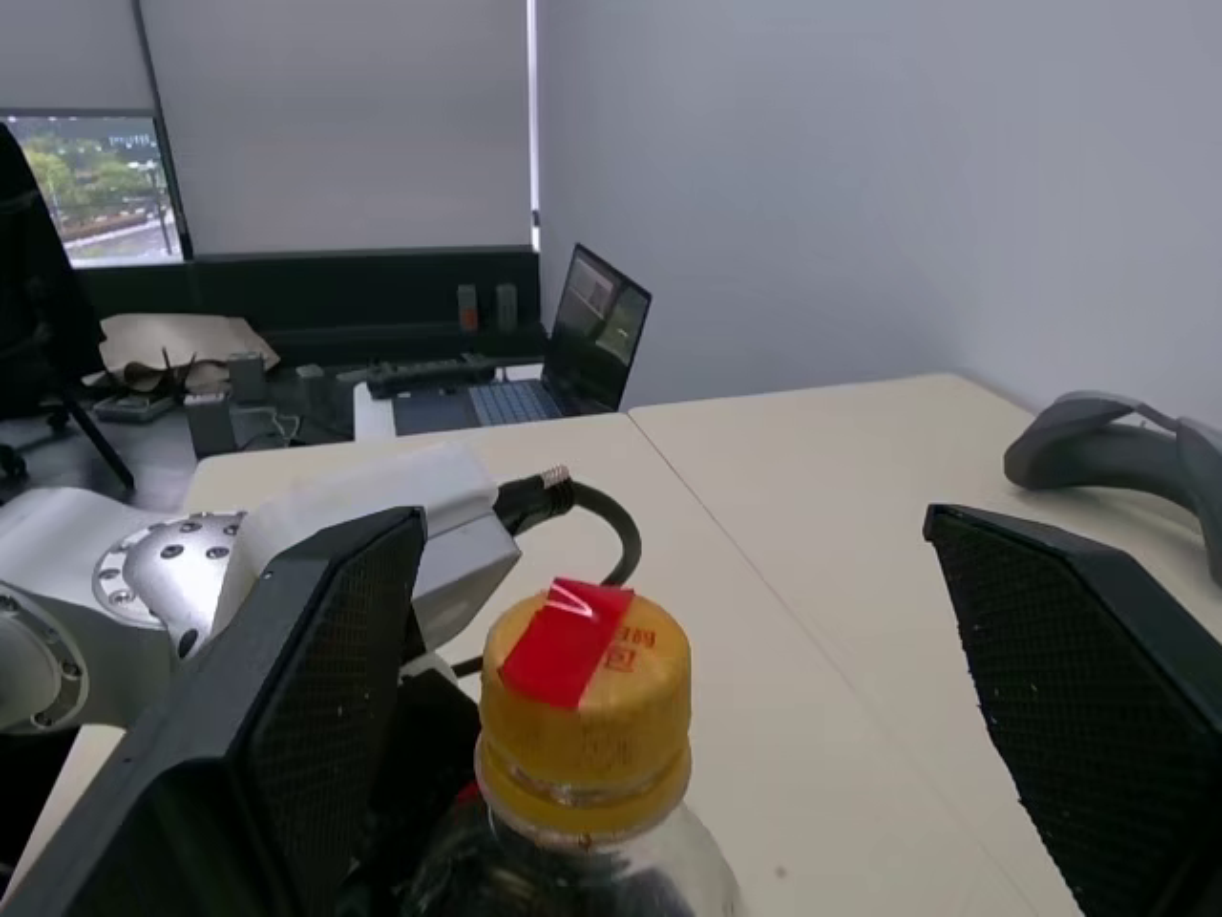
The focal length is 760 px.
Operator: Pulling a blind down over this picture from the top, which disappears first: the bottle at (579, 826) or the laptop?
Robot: The laptop
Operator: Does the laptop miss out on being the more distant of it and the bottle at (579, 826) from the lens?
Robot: No
